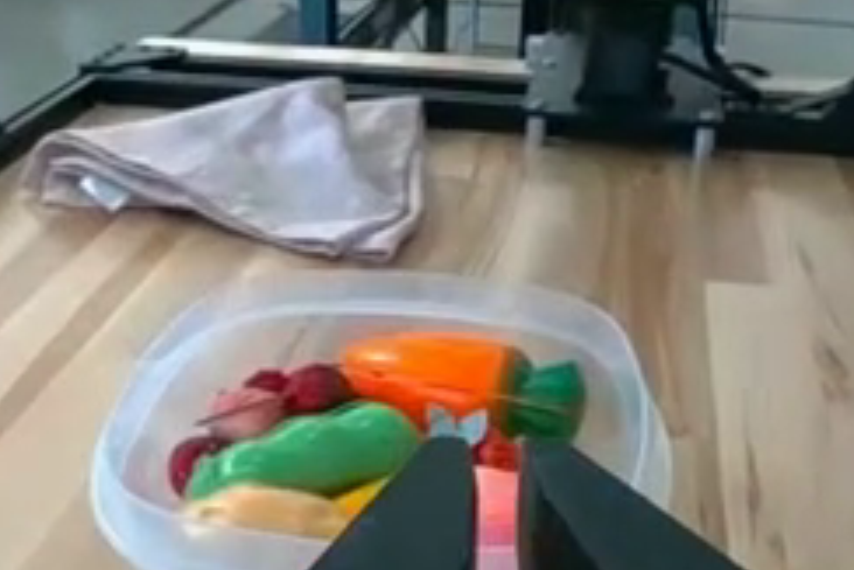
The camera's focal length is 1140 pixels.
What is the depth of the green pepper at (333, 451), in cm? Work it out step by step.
Real size ≈ 7.8 cm
Endpoints: (192, 485), (417, 432)
Size in pixels = √((417 − 192)² + (485 − 432)²) = 231 px
Distance = focal length × real size ÷ size in pixels = 1140 × 7.8 ÷ 231 = 38.5 cm
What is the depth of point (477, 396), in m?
0.391
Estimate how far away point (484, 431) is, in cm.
38.9
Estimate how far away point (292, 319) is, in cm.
45.1
